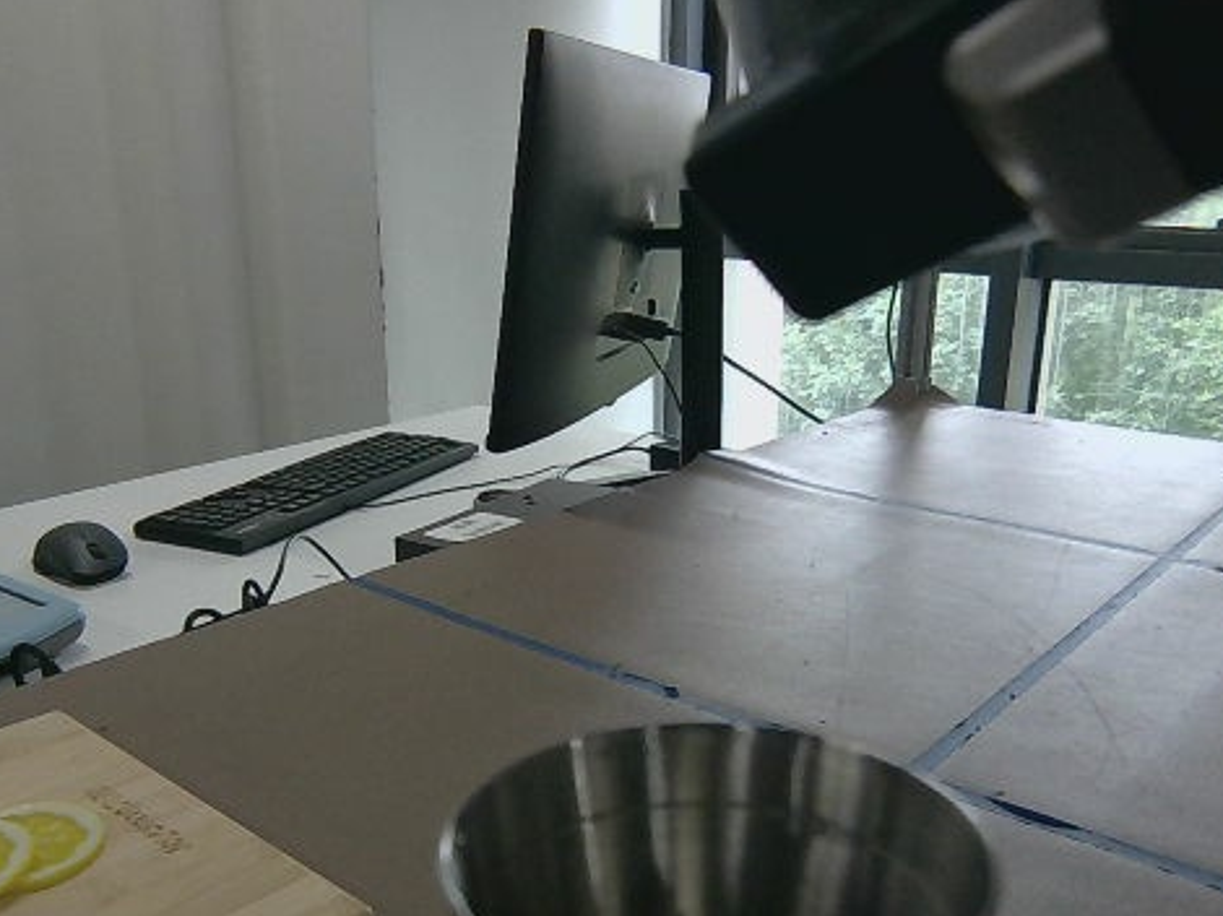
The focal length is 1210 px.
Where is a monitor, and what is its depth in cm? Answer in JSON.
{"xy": [610, 118], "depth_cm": 101.6}
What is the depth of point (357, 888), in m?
0.466
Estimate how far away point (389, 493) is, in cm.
135.0
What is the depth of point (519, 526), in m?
0.903
